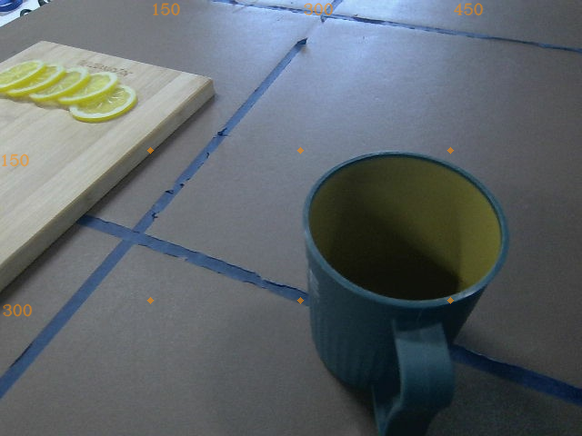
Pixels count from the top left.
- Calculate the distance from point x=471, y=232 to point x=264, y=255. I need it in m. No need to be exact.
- about 0.14 metres
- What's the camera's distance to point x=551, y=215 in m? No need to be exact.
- about 0.29 metres
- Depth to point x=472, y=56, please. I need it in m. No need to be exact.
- about 0.45 metres
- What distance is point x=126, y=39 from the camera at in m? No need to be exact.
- about 0.51 metres
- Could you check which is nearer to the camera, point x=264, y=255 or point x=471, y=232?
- point x=471, y=232
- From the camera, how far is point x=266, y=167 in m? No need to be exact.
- about 0.34 metres
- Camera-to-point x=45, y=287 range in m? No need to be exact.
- about 0.27 metres
